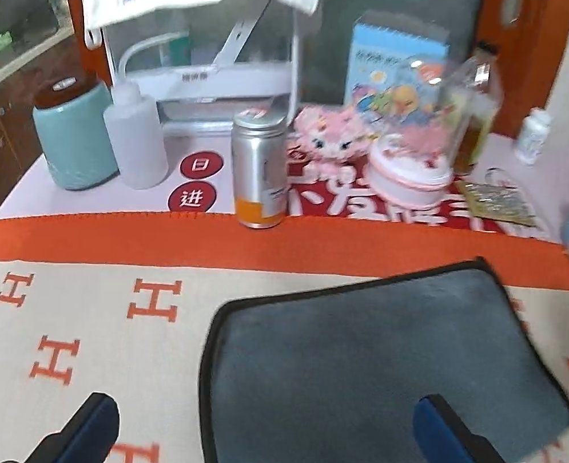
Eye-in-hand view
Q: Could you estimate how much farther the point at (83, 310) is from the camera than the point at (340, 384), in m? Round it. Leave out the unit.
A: 0.04
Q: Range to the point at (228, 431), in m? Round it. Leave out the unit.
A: 0.20
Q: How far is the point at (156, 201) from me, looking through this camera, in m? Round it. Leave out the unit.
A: 0.39
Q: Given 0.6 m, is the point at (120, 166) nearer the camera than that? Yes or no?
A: yes
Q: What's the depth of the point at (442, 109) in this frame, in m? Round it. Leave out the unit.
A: 0.41
